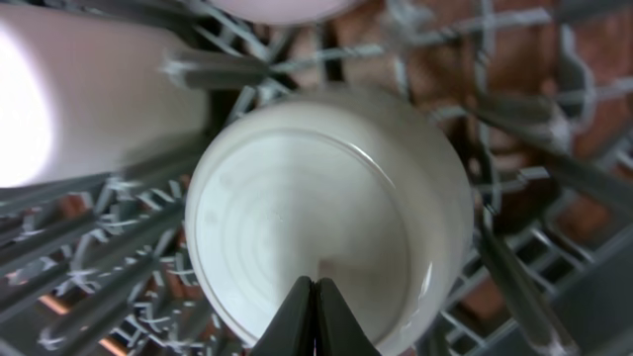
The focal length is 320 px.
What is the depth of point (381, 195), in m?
0.096
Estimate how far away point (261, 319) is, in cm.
10.9
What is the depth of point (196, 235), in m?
0.117
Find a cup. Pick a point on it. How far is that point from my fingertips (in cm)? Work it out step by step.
Where the fingertips would meet: at (313, 294), depth ≈ 9.5 cm
Cup: at (89, 99), depth ≈ 10.7 cm
Ahead = object depth - fingertip depth = 10.7 - 9.5 = 1.2 cm
Right of the fingertips ≈ -7.5 cm
Down from the fingertips ≈ -6.1 cm
Total distance = sqrt(ahead^2 + right^2 + down^2) = sqrt(1.2^2 + (-7.5)^2 + (-6.1)^2) = 9.7 cm
